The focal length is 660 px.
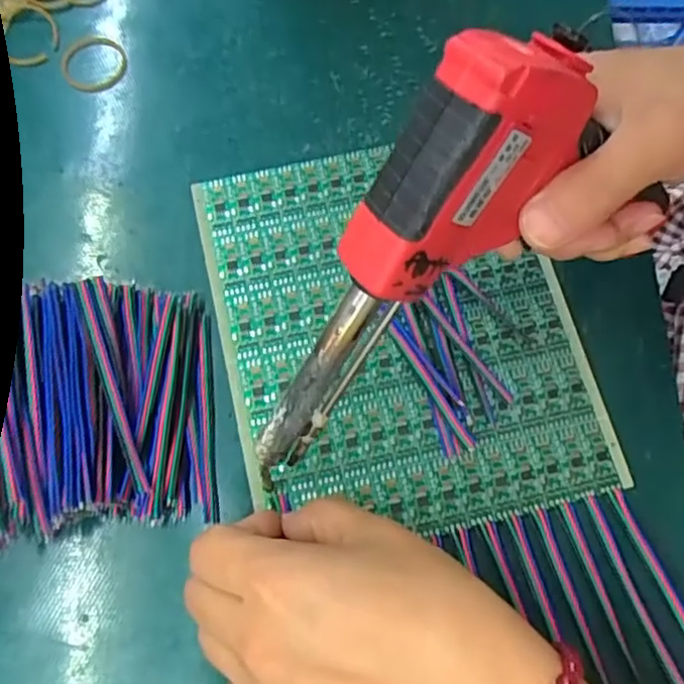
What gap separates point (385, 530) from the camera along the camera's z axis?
244mm

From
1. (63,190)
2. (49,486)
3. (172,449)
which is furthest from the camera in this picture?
(63,190)

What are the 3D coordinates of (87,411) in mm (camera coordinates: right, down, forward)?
(-106, 29, 277)

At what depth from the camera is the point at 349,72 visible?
0.363 meters

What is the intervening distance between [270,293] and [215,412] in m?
0.063

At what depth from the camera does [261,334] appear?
0.315m

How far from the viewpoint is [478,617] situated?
0.686 ft

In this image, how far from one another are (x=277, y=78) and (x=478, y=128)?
0.206 metres

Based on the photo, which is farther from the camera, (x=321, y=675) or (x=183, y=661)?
(x=183, y=661)

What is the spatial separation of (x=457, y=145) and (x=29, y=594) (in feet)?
0.803

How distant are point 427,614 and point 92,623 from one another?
0.487ft

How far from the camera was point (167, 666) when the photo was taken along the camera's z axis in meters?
0.270

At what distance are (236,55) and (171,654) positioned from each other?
0.302m

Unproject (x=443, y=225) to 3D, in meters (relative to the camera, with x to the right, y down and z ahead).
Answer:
(0.031, -0.036, 0.205)

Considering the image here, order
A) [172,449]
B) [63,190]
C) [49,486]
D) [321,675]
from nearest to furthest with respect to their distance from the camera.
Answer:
1. [321,675]
2. [49,486]
3. [172,449]
4. [63,190]

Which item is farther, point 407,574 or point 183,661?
point 183,661

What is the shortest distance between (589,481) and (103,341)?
0.222m

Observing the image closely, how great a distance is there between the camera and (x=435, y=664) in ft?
0.660

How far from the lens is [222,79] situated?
0.361 meters

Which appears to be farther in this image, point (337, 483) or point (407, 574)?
point (337, 483)

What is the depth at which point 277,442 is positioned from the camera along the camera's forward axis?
254 millimetres

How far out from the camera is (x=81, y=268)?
1.052 feet

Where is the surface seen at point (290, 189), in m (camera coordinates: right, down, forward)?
(-0.026, -0.078, 0.337)
